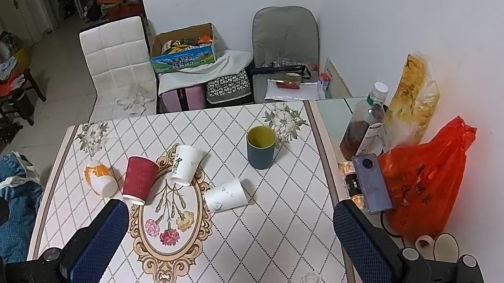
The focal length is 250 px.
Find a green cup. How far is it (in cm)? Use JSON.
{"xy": [260, 137], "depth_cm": 62.0}
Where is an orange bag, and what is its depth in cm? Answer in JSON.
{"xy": [424, 175], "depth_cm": 41.7}
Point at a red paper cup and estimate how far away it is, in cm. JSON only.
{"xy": [140, 170], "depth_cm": 59.6}
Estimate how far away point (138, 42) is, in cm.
126.5
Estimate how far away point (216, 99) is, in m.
1.365
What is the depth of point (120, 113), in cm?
127.8
